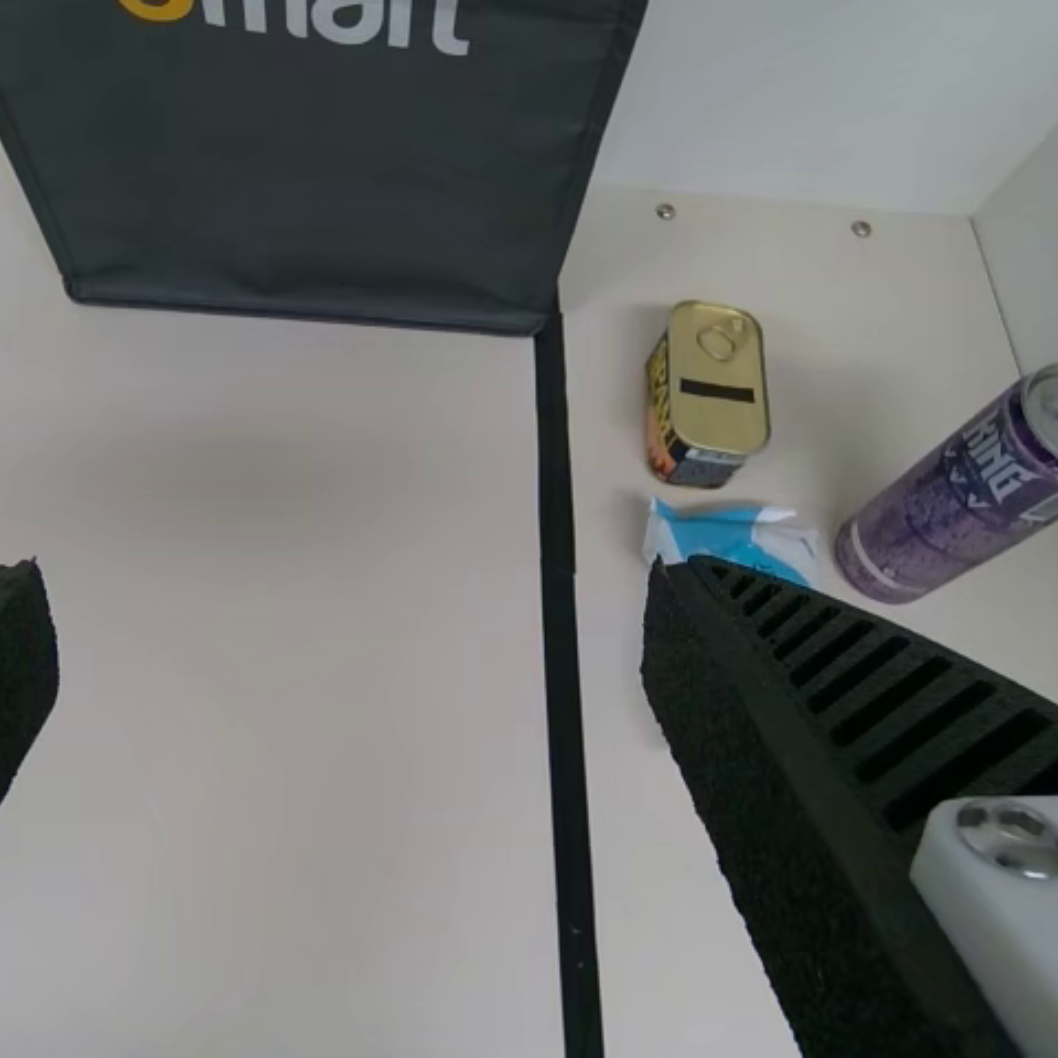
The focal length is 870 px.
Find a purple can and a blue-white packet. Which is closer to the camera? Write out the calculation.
Purple can: at (1034, 452), depth ≈ 35.3 cm
Blue-white packet: at (759, 538), depth ≈ 43.6 cm
Compare the depths: 35.3 < 43.6
Answer: purple can
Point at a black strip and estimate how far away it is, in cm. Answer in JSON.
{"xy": [554, 450], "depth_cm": 50.5}
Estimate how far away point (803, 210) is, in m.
0.603
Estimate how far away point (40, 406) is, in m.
0.492
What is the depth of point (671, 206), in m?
0.595
